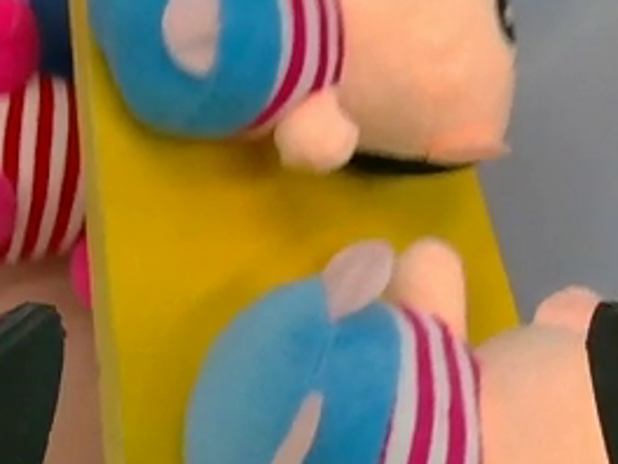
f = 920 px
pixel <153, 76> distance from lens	12 in
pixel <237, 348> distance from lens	10 in
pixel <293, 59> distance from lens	12 in
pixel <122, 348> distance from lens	11 in
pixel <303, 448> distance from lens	9 in
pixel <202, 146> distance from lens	13 in
